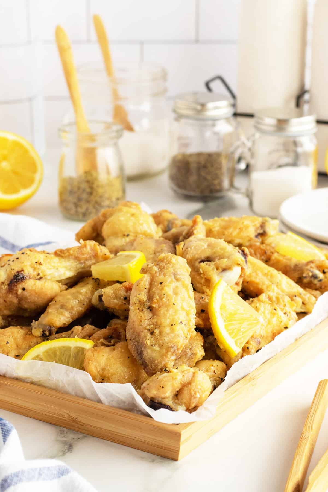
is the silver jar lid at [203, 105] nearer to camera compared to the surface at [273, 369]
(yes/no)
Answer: No.
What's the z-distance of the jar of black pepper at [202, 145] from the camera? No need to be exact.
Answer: 84cm.
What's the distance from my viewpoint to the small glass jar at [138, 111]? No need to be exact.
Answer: 87cm.
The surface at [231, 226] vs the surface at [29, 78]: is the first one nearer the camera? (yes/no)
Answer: Yes.
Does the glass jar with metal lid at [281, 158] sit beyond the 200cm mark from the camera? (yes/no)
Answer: No.
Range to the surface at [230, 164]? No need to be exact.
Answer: 83cm.
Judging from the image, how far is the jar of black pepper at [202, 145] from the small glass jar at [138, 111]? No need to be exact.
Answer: 8cm.
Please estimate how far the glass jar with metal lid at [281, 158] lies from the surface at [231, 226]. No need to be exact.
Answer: 22cm.
